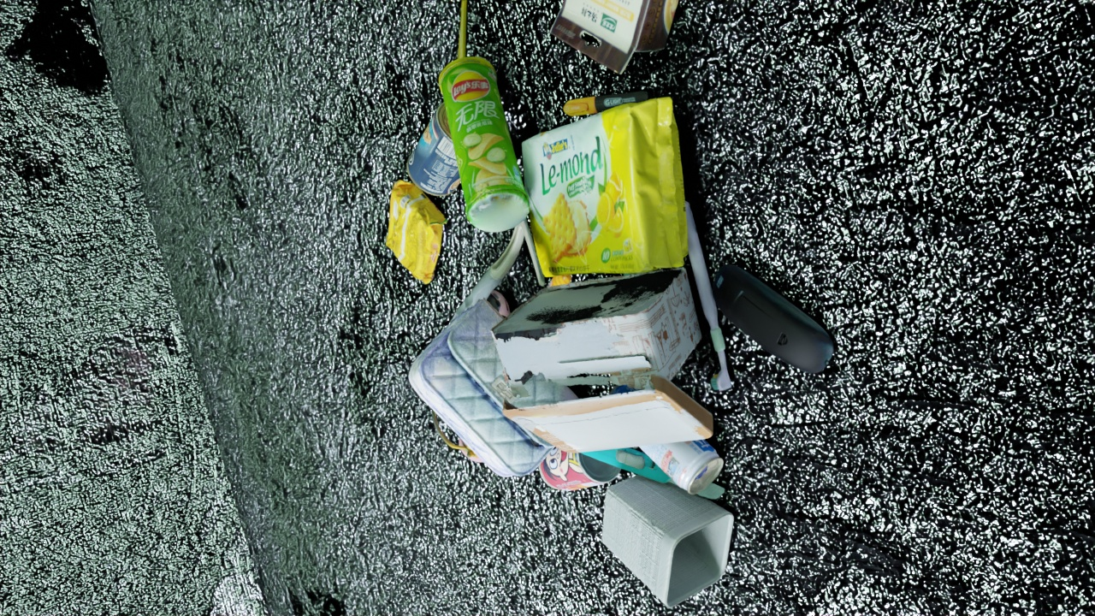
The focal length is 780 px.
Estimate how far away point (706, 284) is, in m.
0.762
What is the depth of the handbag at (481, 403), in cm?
92.9
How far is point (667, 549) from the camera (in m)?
0.801
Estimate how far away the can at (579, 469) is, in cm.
95.3
